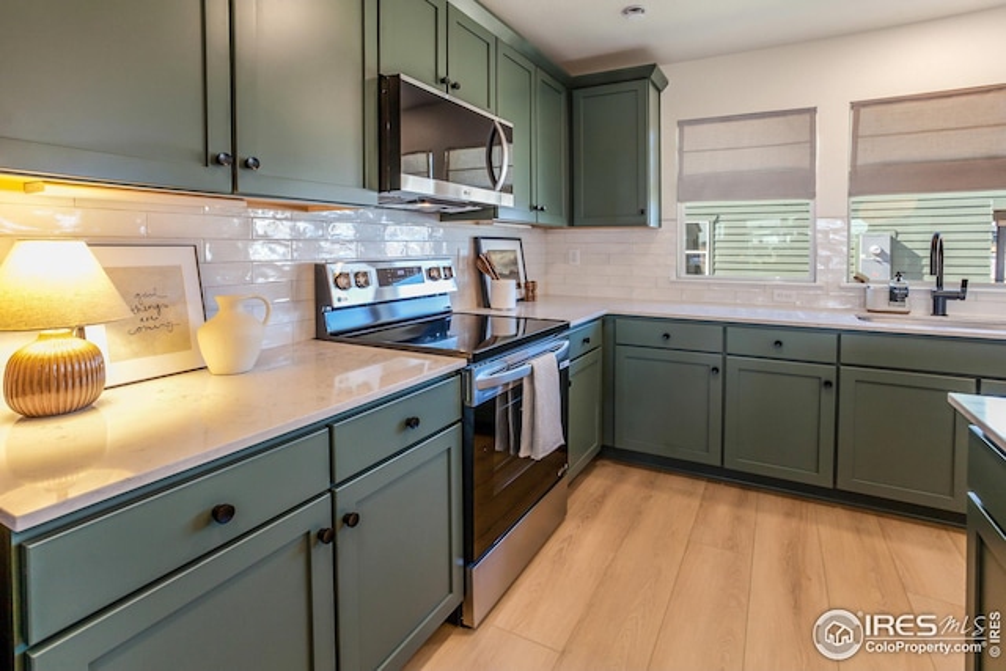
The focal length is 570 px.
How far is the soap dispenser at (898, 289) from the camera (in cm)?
287.9
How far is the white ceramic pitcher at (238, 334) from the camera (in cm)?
152.4
